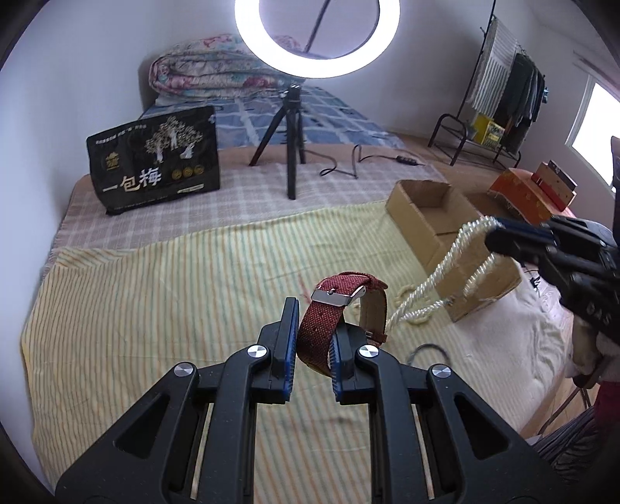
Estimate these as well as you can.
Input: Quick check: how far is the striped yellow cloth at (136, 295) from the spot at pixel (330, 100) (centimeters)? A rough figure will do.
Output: roughly 121 cm
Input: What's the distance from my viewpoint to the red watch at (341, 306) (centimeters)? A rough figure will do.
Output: Roughly 10 cm from the viewpoint.
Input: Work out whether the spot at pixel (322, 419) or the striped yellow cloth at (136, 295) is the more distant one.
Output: The striped yellow cloth at (136, 295) lies farther out.
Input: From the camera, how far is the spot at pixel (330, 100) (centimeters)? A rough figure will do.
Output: It's 108 cm away.
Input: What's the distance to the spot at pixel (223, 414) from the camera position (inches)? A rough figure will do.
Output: Depth: 2 in.
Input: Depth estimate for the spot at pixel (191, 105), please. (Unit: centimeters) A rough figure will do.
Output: 78 cm or so.
